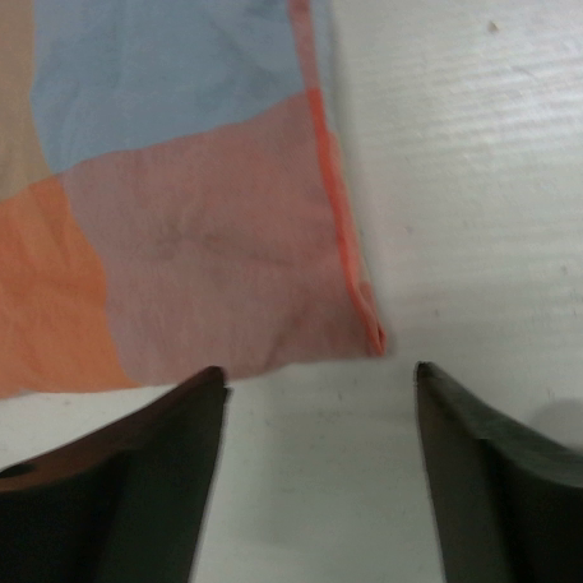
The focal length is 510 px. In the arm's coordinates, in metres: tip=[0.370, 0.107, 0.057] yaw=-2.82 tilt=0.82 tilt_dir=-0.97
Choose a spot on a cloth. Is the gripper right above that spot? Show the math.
Cloth: pixel (140, 220)
Spot straight below the gripper: (347, 356)
Offset right in the image ~ -0.068 m
Offset up in the image ~ 0.048 m
Image right, in the arm's axes = (cos(yaw), sin(yaw)) = (cos(-2.82), sin(-2.82)) = (-0.949, -0.316)
Image up, in the arm's axes = (-sin(yaw), cos(yaw)) = (0.316, -0.949)
Move = offset right * image right + offset up * image up = -0.068 * (-0.949, -0.316) + 0.048 * (0.316, -0.949) = (0.080, -0.024) m
Goal = tip + move = (0.370, 0.107) + (0.080, -0.024) = (0.450, 0.083) m
Length of the move = sqrt(0.080**2 + (-0.024)**2) = 0.084 m
Lined up (within 0.02 m)? 0.084 >= 0.02, so no
